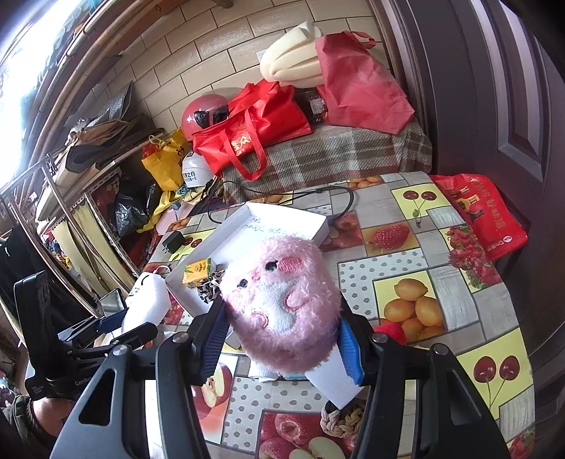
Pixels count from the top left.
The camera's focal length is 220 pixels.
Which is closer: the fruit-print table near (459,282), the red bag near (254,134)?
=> the fruit-print table
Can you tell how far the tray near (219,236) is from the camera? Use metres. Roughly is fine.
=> 0.54 metres
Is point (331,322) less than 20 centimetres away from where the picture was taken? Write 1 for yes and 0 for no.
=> 1
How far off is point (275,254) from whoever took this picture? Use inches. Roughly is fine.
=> 4 inches
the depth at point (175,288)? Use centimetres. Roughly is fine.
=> 46 centimetres
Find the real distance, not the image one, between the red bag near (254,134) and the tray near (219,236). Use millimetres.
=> 327 millimetres
